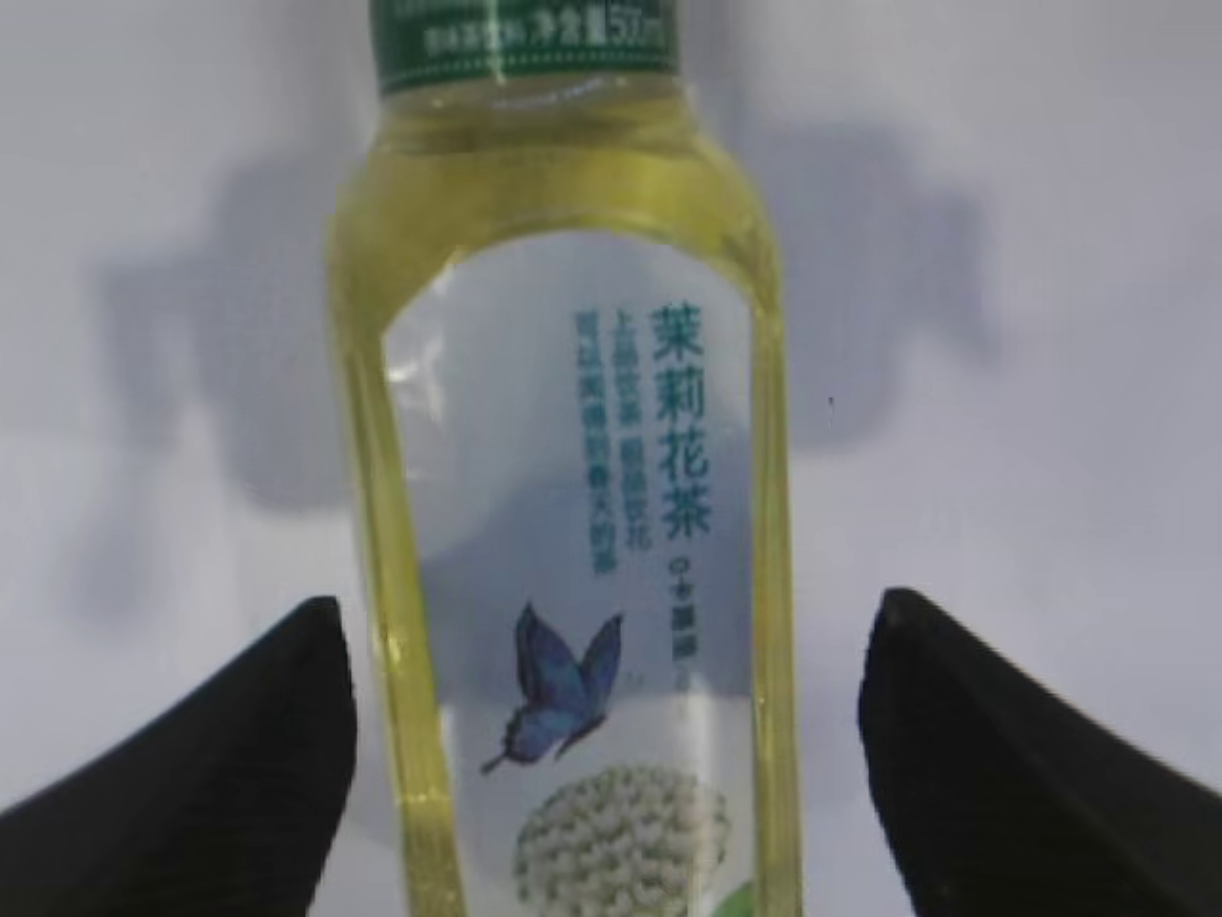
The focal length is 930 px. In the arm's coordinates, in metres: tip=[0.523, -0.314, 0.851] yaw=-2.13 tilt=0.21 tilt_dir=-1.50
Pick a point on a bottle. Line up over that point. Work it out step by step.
Bottle: at (571, 478)
Going straight down, the gripper lands at: (606, 620)
Offset right in the picture ≈ -0.004 m
Offset up in the picture ≈ 0.022 m
Picture right, in the arm's axes = (cos(yaw), sin(yaw)) = (cos(-2.13), sin(-2.13)) = (-0.531, -0.848)
Picture up, in the arm's axes = (-sin(yaw), cos(yaw)) = (0.848, -0.531)
Move = offset right × picture right + offset up × picture up = -0.004 × (-0.531, -0.848) + 0.022 × (0.848, -0.531) = (0.021, -0.008) m
Target = tip + move = (0.523, -0.314) + (0.021, -0.008) = (0.544, -0.322) m
Distance to move = √(0.021² + (-0.008)²) = 0.022 m
Lined up before moving (within 0.02 m)? 0.022 ≥ 0.02, so no
